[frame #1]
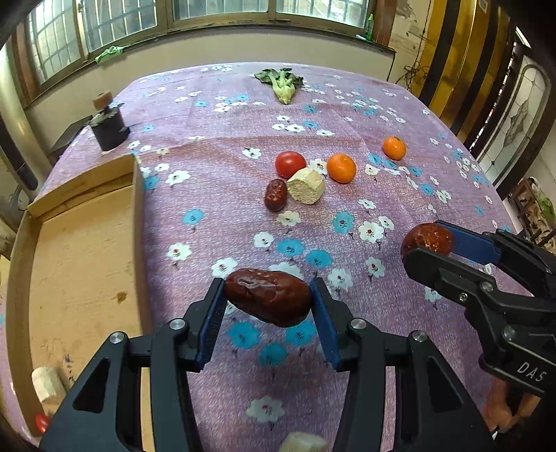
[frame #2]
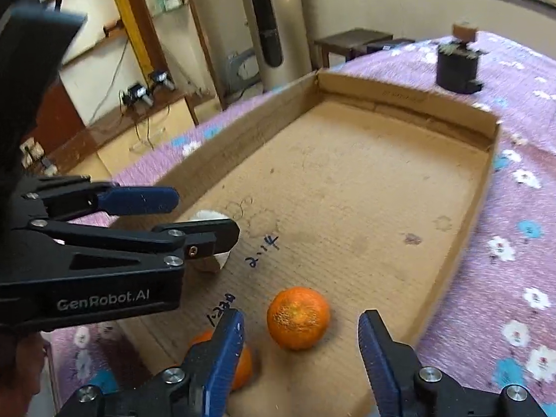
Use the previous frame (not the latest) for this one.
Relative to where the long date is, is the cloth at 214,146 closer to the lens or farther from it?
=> farther
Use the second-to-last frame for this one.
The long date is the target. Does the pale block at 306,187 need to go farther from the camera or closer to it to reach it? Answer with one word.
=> closer
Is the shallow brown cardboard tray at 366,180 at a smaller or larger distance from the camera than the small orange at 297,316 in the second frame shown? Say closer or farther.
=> farther
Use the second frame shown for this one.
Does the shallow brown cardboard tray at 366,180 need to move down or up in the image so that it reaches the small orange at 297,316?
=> down
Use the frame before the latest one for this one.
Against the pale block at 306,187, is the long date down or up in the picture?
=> down
